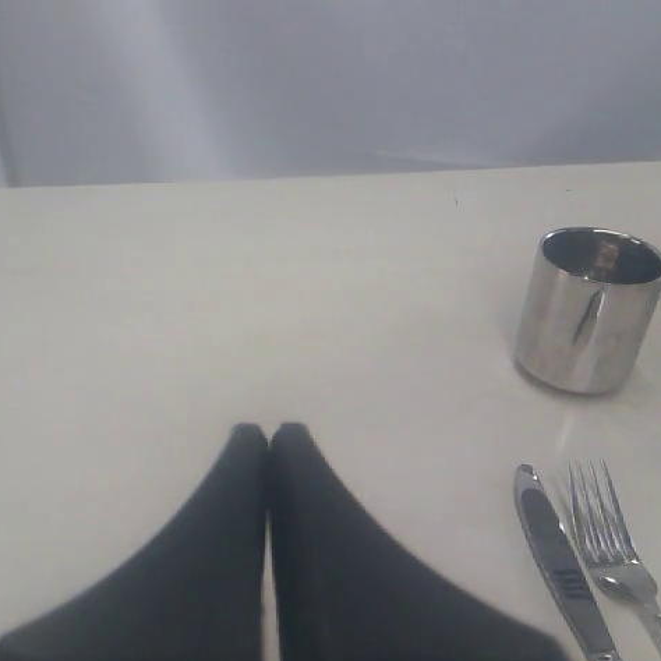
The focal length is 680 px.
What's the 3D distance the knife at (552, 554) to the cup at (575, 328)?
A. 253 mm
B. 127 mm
B
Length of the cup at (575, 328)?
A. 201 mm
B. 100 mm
B
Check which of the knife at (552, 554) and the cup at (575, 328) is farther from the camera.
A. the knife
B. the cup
B
